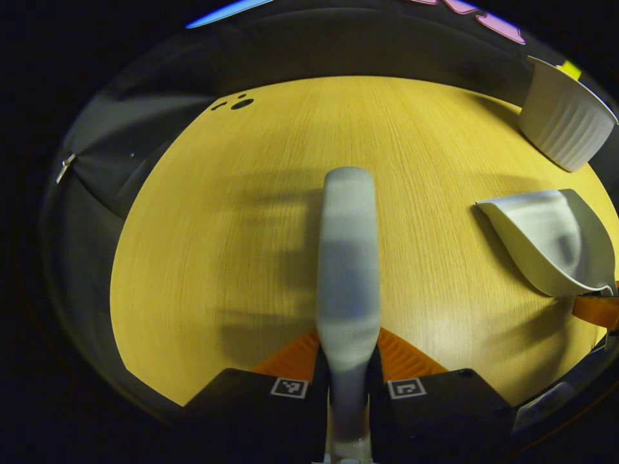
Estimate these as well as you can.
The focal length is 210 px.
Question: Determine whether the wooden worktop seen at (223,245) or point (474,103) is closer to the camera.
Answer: wooden worktop seen at (223,245)

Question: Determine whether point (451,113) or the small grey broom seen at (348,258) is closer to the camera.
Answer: small grey broom seen at (348,258)

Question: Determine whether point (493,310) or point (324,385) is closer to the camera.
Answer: point (324,385)

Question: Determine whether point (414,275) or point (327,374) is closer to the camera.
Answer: point (327,374)

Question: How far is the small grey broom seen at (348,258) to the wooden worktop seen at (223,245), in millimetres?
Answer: 138

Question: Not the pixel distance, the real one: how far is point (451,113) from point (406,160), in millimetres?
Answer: 200

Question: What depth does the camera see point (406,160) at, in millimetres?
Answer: 207

